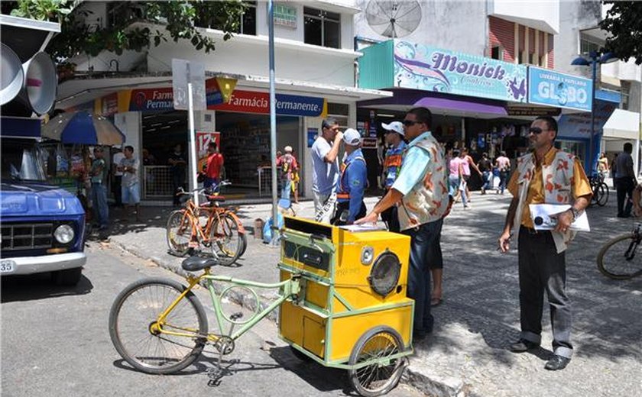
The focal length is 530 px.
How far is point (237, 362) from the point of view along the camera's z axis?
14.2 ft

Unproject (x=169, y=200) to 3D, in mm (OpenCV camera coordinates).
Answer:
(-4632, 58, 16109)

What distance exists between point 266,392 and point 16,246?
3.50 m

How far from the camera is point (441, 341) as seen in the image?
4.54 metres

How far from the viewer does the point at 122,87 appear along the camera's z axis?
15148 mm

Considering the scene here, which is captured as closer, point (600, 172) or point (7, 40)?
point (7, 40)

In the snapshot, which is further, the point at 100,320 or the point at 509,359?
the point at 100,320

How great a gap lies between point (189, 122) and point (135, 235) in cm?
311

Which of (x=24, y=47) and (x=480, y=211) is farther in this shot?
(x=480, y=211)

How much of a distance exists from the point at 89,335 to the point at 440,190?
340cm

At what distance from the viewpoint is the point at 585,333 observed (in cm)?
472

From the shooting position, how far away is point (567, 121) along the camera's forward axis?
26.1m

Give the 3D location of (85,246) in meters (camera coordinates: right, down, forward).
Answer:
(-4.32, 0.88, 9.70)

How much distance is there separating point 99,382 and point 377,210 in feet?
7.89

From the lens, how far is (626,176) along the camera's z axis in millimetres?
12836

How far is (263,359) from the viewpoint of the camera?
4.43 meters

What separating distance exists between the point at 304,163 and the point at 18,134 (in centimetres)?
1113

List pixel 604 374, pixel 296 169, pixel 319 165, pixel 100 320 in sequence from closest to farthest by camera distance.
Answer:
pixel 604 374 < pixel 100 320 < pixel 319 165 < pixel 296 169

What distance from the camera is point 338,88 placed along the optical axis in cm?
1603

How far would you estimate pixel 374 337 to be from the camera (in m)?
3.76

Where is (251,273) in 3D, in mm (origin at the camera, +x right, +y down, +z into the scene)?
(-935, 1018, 7133)

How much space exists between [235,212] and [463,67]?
42.7ft

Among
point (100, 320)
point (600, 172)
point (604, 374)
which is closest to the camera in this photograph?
point (604, 374)
